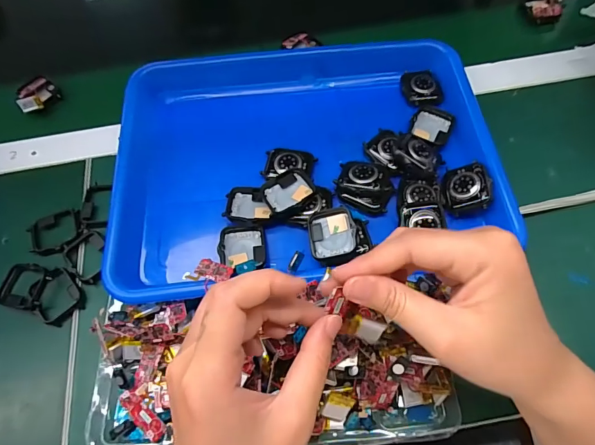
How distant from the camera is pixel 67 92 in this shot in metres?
1.696

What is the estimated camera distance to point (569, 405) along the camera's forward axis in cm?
19.8

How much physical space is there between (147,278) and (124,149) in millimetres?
116

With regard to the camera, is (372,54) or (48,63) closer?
(372,54)

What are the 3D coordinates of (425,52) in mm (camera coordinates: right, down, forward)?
(128, -171, 399)

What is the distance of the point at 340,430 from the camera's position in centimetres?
27.9

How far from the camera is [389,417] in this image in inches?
11.19

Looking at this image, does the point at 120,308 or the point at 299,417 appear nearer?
the point at 299,417

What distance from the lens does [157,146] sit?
0.363 m

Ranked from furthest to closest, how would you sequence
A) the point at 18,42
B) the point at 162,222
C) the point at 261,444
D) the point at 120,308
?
the point at 18,42 > the point at 162,222 > the point at 120,308 > the point at 261,444

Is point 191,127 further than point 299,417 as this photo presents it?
Yes

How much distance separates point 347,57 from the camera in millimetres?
407

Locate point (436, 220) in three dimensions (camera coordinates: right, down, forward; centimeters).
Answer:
(11.0, -0.1, 31.6)

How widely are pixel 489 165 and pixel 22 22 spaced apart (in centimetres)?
172.5

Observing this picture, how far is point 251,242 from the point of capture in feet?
1.078

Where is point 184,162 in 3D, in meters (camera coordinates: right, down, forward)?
(-0.107, -0.056, 0.375)

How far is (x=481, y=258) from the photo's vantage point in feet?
0.607

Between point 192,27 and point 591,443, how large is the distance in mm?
1258

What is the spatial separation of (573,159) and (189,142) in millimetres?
362

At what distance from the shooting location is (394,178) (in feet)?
1.136

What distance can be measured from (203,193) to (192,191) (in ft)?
0.036

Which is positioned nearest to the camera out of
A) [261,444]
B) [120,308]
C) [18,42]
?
[261,444]

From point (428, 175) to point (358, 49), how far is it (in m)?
0.158
